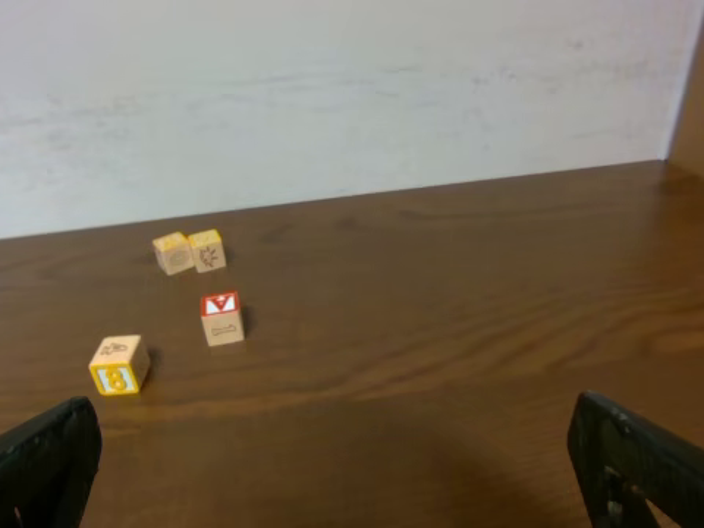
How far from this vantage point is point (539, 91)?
1.965 ft

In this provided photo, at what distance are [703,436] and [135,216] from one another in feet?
1.926

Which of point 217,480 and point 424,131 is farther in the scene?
point 424,131

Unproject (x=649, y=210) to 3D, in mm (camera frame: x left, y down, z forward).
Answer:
(-335, -61, 554)

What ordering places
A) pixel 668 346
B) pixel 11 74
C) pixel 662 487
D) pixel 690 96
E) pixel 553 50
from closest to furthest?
pixel 662 487 < pixel 668 346 < pixel 11 74 < pixel 553 50 < pixel 690 96

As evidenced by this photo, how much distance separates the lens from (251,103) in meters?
0.543

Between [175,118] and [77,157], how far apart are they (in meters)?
0.127

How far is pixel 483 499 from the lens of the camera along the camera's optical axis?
0.262 meters

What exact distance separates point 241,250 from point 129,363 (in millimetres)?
211

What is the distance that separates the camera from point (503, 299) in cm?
41.9

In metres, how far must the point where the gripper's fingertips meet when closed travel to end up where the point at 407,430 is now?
0.224

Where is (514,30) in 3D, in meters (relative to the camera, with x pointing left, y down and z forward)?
(-0.187, -0.270, 0.557)

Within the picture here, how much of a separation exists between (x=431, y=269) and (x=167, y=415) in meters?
0.270

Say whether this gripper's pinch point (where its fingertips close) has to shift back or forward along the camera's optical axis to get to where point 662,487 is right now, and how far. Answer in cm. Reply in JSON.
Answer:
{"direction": "back", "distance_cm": 2.2}

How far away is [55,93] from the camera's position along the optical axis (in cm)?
50.1

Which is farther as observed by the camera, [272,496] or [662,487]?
[272,496]

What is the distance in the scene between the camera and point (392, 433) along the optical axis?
0.991 ft

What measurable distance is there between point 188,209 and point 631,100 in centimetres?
58.5

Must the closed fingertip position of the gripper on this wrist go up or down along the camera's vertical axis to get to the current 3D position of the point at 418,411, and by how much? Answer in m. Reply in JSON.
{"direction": "down", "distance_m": 0.063}

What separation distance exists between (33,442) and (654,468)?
3.81 inches

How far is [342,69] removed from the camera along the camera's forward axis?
1.781 feet

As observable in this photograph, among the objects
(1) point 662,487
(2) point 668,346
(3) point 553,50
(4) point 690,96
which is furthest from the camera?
(4) point 690,96

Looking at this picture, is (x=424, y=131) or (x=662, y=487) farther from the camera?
(x=424, y=131)

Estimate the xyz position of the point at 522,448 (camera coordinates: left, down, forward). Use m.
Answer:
(-0.101, 0.110, 0.289)

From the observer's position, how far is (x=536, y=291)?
1.404 ft

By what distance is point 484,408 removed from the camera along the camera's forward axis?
0.317 metres

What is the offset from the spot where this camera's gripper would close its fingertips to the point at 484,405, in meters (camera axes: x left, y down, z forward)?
(-0.093, 0.059, 0.224)
